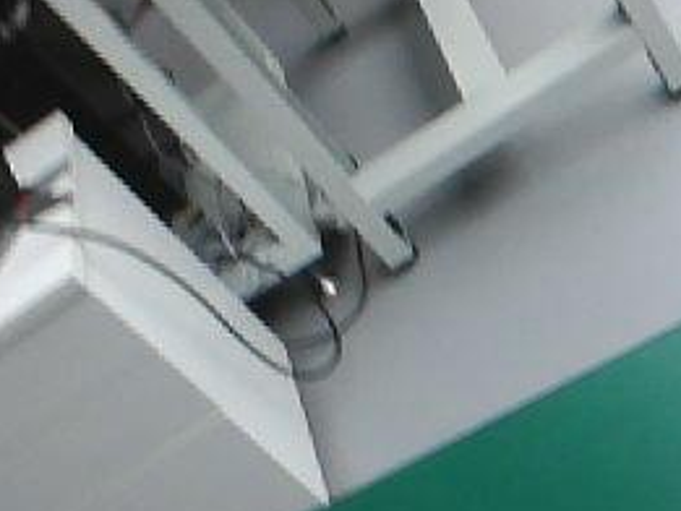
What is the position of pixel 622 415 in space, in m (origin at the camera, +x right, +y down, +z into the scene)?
(0.126, 0.072, 0.566)

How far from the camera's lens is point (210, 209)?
1821 millimetres

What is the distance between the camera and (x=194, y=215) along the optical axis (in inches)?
72.46

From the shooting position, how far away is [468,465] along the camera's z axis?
601 mm

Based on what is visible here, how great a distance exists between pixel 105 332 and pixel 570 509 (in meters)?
0.844

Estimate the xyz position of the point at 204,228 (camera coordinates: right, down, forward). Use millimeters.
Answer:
(-188, -37, 1832)

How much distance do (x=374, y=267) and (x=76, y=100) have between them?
0.456m

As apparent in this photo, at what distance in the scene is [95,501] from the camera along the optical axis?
1447 mm

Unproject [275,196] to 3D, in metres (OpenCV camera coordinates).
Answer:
(-0.085, -0.076, 1.713)

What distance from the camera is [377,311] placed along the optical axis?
172.5cm

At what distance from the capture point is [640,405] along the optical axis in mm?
564

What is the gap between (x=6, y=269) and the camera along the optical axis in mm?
1363

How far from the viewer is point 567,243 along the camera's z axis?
1.596 m

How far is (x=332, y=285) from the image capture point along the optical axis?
1812mm

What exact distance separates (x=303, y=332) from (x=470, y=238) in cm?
26.7

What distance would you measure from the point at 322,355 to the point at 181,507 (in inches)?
12.97
